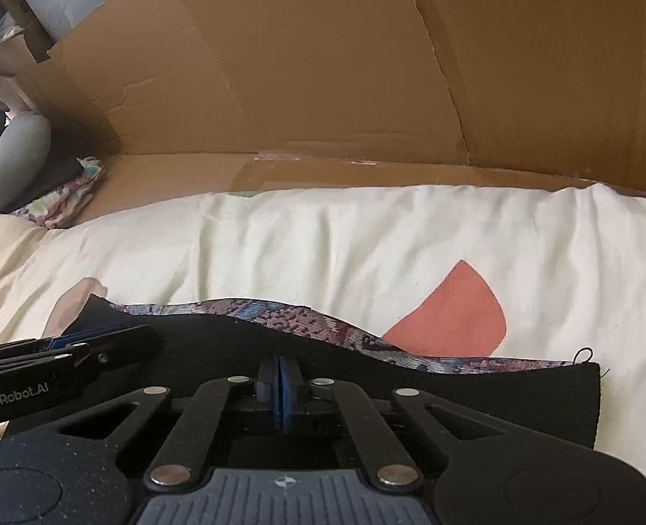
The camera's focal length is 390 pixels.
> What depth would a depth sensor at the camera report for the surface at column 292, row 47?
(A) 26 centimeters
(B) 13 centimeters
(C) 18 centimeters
A
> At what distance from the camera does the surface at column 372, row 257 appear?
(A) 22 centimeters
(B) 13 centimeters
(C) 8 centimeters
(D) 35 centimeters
A
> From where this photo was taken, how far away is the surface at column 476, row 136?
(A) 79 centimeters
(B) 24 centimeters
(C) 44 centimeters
B
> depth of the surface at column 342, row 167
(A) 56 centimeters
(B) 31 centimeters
B
